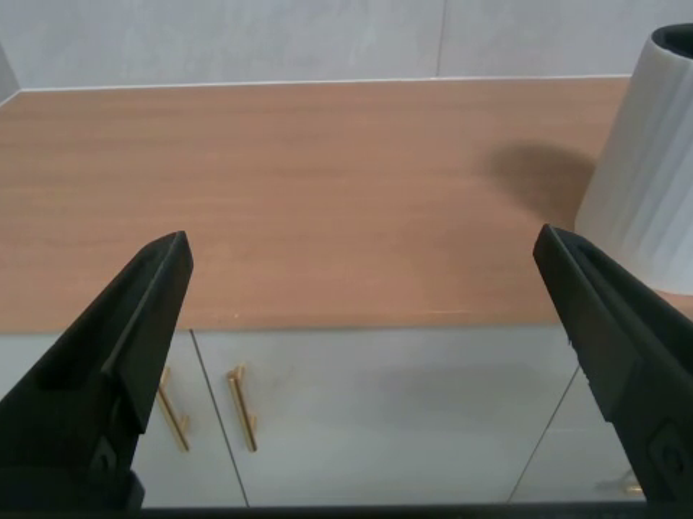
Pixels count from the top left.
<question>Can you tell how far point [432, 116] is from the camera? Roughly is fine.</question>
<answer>approximately 0.76 m</answer>
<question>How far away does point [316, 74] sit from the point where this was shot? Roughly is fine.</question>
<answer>approximately 0.87 m</answer>
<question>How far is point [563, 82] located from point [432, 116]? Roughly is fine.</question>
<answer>approximately 0.32 m</answer>
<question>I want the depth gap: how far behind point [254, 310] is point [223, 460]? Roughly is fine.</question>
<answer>approximately 0.19 m</answer>
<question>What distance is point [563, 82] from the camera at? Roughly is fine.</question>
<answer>approximately 0.90 m</answer>
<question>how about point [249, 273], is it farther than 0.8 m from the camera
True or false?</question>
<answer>false</answer>
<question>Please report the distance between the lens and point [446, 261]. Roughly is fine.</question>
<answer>approximately 0.47 m</answer>
